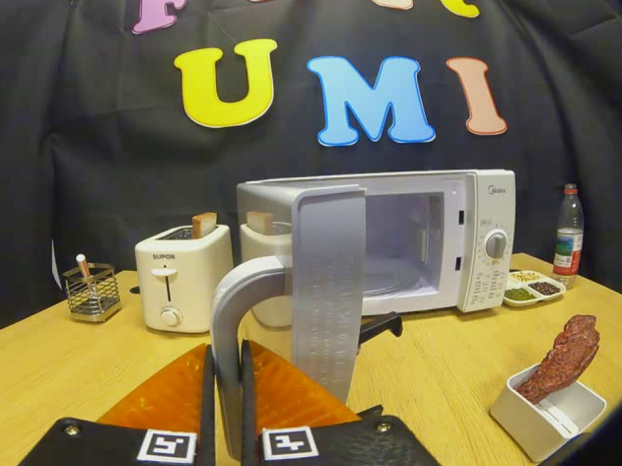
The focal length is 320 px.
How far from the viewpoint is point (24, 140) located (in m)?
0.65

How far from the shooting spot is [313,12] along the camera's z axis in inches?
31.73

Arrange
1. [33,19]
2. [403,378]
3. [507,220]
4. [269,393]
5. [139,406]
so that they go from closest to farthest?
[139,406], [269,393], [403,378], [507,220], [33,19]

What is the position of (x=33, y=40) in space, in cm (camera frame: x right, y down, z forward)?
(-89.7, -78.0, 59.8)

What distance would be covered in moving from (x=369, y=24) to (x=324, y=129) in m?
0.46

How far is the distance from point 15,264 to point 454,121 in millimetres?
1377

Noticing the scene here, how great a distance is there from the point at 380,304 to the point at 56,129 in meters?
1.10

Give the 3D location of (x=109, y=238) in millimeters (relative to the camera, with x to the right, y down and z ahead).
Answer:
(-615, 27, 860)

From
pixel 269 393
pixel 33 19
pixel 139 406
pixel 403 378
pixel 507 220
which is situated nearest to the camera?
pixel 139 406

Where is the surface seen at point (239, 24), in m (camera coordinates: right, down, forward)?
(-0.181, -0.763, 0.809)

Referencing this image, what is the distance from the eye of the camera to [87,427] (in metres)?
0.06

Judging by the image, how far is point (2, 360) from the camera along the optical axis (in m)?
0.26

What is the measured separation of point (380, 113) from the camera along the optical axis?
2.754ft

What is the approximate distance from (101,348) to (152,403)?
0.38 meters

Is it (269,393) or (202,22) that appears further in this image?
(202,22)

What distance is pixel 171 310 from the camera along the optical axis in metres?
0.42

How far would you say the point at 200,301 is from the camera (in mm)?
430

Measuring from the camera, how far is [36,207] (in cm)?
71.4

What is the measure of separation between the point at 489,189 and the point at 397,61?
65.9cm

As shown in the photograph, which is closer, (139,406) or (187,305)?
(139,406)

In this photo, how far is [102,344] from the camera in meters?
0.37

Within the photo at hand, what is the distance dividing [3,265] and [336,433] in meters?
1.00

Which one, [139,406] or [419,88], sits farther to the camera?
[419,88]
